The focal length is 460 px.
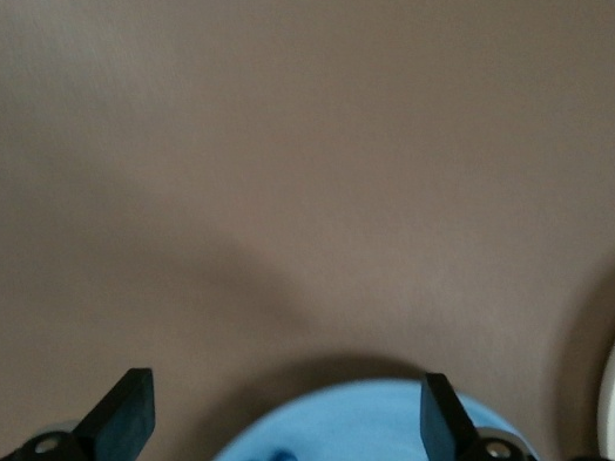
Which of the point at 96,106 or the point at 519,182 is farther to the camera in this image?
the point at 519,182

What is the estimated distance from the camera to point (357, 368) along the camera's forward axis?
0.232 metres

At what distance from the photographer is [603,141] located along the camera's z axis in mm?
245

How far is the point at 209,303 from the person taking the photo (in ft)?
0.726

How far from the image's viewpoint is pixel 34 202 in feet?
0.684

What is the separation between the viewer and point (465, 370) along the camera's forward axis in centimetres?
24.0

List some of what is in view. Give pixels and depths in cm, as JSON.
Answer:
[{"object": "blue plate", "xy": [384, 434], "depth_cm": 22.9}]

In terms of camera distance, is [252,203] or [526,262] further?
[526,262]

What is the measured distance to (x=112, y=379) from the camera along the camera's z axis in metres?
0.217

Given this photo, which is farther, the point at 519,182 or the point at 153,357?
the point at 519,182

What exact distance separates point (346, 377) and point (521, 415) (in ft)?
0.333

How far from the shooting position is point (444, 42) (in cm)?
23.0

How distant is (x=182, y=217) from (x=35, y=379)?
10.0 centimetres

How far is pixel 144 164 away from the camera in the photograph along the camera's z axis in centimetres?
21.4

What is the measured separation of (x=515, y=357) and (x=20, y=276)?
0.822 feet

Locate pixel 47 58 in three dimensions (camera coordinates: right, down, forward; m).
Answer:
(-0.118, -0.078, 0.206)

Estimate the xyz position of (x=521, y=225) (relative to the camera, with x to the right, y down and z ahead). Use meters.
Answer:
(0.115, -0.003, 0.241)

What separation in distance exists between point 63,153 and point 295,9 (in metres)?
0.128
